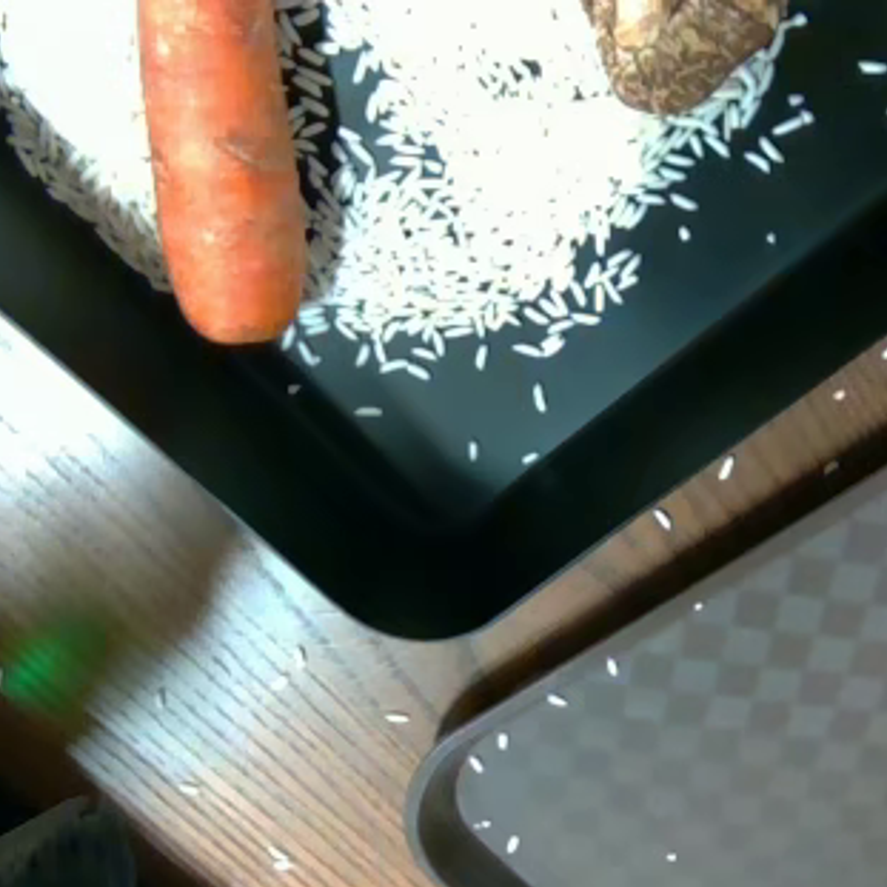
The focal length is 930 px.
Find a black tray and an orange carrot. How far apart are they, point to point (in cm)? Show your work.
Black tray: pixel (426, 531), depth ≈ 24.2 cm
Orange carrot: pixel (223, 152), depth ≈ 17.6 cm
Difference in the image plane ≈ 7.9 cm
Depth difference = 24.2 - 17.6 = 6.6 cm
Straight-line distance = √(difference in the image plane² + depth difference²) = √(7.9² + 6.6²) = 10.3 cm
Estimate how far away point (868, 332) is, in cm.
18.9
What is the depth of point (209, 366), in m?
0.22
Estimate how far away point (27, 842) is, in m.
0.08
